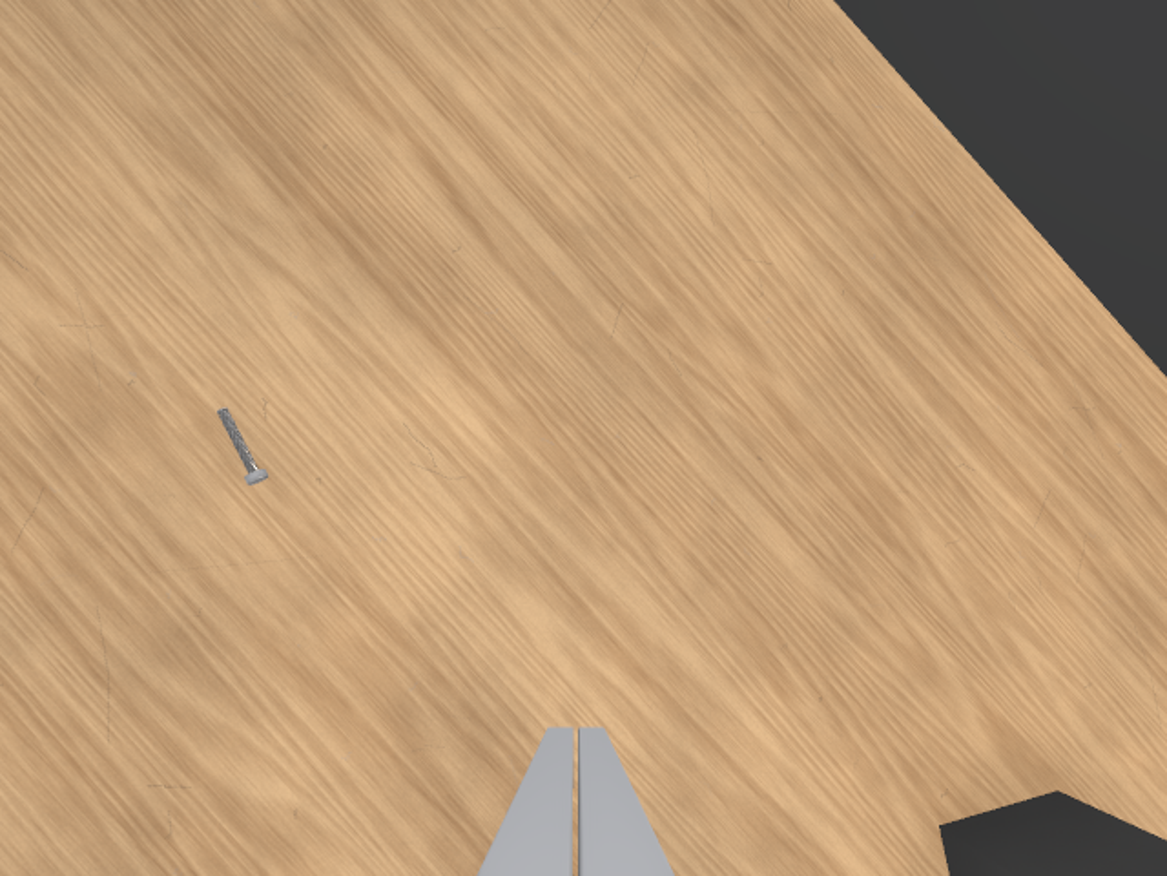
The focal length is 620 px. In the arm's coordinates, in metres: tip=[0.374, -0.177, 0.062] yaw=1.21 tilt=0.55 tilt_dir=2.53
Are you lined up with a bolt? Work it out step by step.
Bolt: at (241, 449)
Spot straight below the gripper: (547, 679)
Error right in the picture ≈ -0.085 m
Error up in the picture ≈ 0.064 m
Picture right, in the arm's axes = (cos(yaw), sin(yaw)) = (cos(1.21), sin(1.21)) = (0.353, 0.936)
Picture up, in the arm's axes = (-sin(yaw), cos(yaw)) = (-0.936, 0.353)
Move = error right × picture right + error up × picture up = -0.085 × (0.353, 0.936) + 0.064 × (-0.936, 0.353) = (-0.090, -0.057) m
New position = tip + move = (0.374, -0.177) + (-0.090, -0.057) = (0.284, -0.234) m
Distance to move = √((-0.090)² + (-0.057)²) = 0.107 m
Lined up (within 0.02 m)? 0.107 ≥ 0.02, so no
